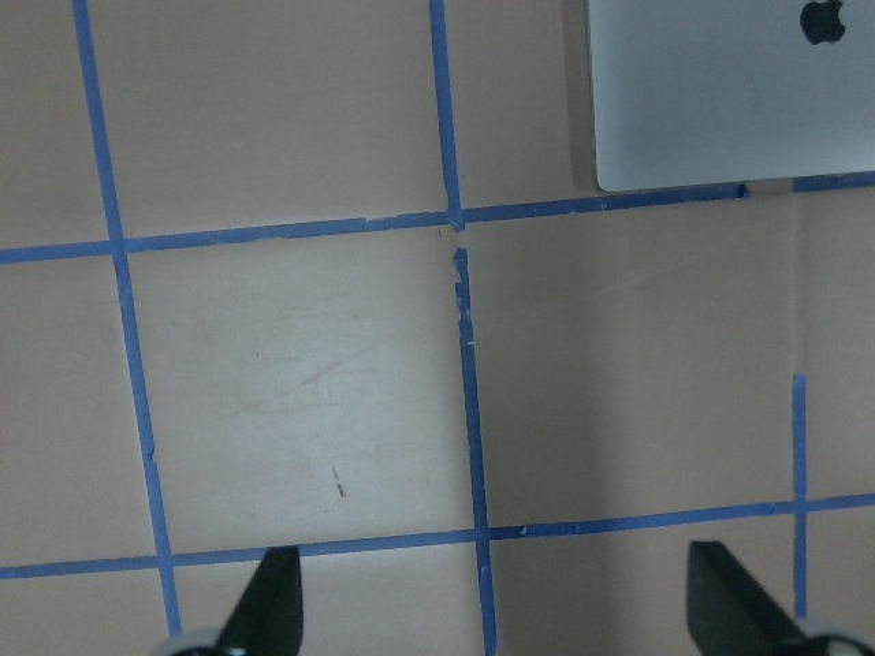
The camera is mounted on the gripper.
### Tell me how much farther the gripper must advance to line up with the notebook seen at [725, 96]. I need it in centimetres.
28.8 cm

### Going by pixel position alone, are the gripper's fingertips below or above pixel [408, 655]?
above

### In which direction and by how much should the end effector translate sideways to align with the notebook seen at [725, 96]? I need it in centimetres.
right: 17.6 cm

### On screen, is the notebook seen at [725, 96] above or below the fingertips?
above

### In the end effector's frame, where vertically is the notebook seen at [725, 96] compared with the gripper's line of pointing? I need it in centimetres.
up: 18.3 cm

